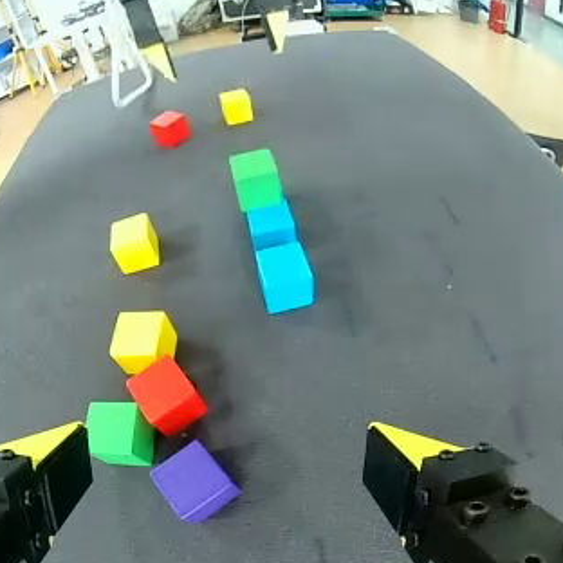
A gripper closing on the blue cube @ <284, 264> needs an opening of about 3.0 centimetres.
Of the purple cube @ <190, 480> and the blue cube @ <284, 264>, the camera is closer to the purple cube.
